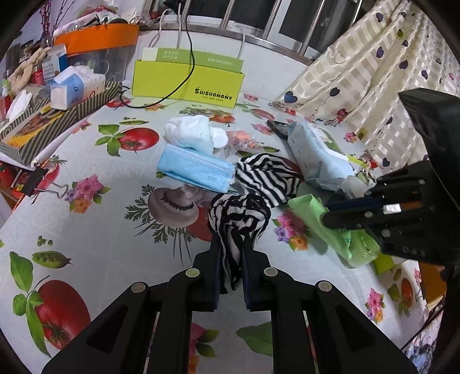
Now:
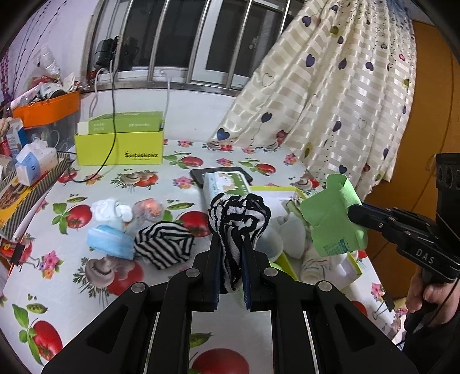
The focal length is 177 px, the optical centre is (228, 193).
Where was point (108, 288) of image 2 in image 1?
[189, 230]
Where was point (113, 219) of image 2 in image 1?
[205, 138]
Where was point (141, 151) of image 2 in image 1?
[215, 90]
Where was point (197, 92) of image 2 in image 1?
[272, 51]
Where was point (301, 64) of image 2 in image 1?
[373, 53]
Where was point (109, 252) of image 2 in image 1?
[191, 180]
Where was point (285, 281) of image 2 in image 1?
on the gripper
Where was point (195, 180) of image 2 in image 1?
[275, 130]
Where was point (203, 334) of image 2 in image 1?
hidden
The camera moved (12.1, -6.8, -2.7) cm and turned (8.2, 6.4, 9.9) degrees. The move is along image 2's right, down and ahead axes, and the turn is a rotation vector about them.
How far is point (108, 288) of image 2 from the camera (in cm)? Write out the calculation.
In image 1: (189, 230)
Lens distortion: too large to triangulate
Depth by eye ≈ 17.7 cm
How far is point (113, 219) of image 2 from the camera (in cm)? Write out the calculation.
In image 1: (205, 138)
Lens distortion: too large to triangulate
Depth by eye ≈ 23.1 cm
